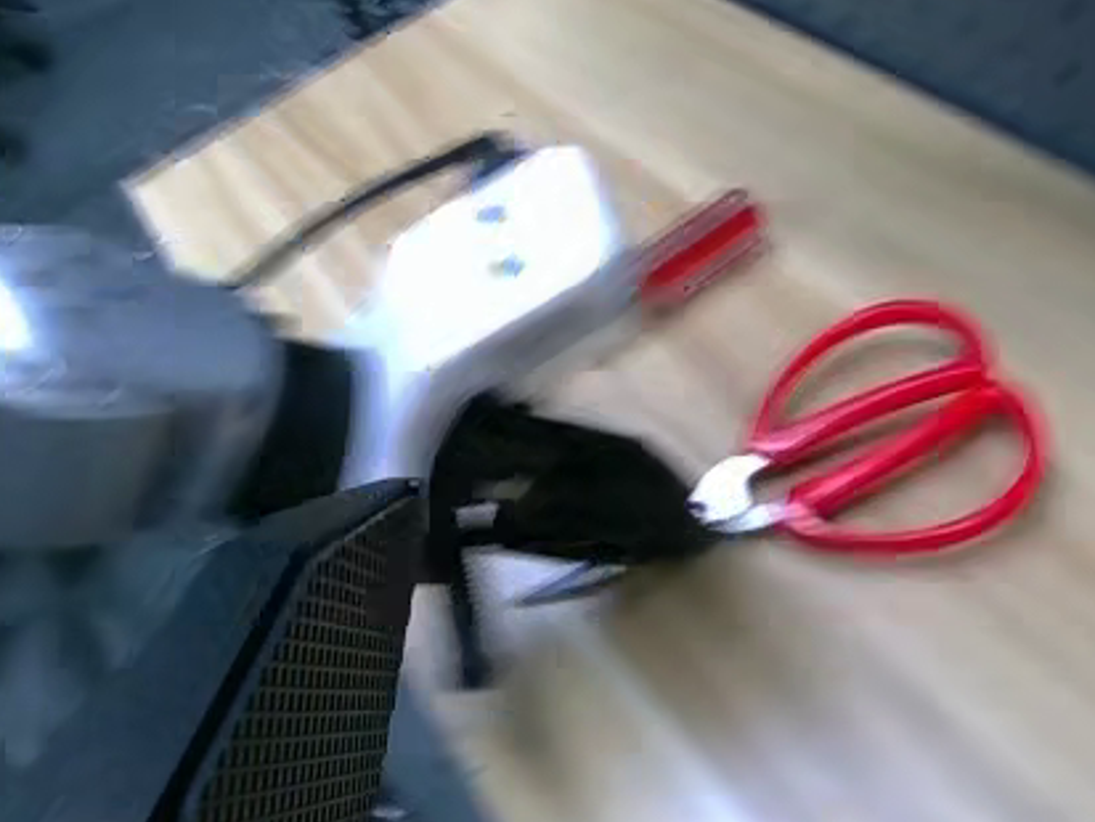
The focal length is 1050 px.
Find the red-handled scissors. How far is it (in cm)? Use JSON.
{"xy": [969, 399], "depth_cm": 31.7}
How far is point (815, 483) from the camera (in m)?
0.315
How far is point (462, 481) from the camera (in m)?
0.253
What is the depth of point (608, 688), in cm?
29.7
